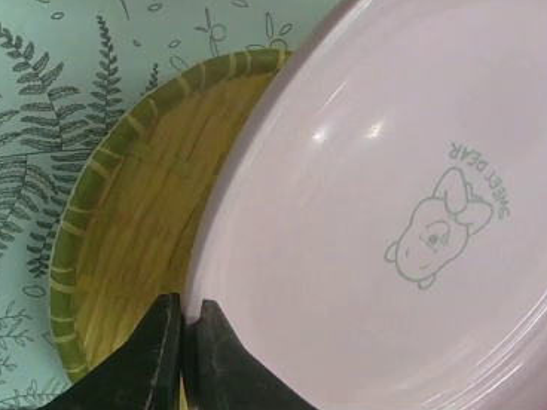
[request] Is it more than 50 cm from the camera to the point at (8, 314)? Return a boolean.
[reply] False
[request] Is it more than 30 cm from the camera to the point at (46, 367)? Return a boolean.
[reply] False
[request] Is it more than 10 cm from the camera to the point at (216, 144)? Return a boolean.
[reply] True
